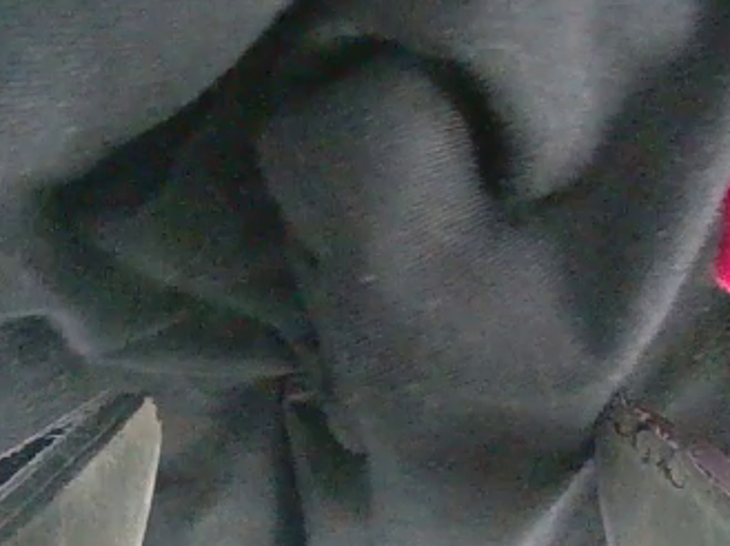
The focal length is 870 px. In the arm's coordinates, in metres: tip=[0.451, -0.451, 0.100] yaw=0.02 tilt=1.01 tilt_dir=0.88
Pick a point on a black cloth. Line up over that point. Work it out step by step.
Black cloth: pixel (402, 165)
Going straight down, the gripper lands at: (373, 404)
Offset right in the image ≈ -0.030 m (measured parallel to the ground, though from here the point appears right of the landing spot)
Offset up in the image ≈ 0.042 m
Image right, in the arm's axes = (cos(yaw), sin(yaw)) = (cos(0.02), sin(0.02)) = (1.000, 0.020)
Image up, in the arm's axes = (-sin(yaw), cos(yaw)) = (-0.020, 1.000)
Move = offset right × image right + offset up × image up = -0.030 × (1.000, 0.020) + 0.042 × (-0.020, 1.000) = (-0.031, 0.041) m
Goal = tip + move = (0.451, -0.451) + (-0.031, 0.041) = (0.420, -0.410) m
Distance to move = √((-0.031)² + 0.041²) = 0.051 m
Lined up before the move (within 0.02 m)? 0.051 ≥ 0.02, so no
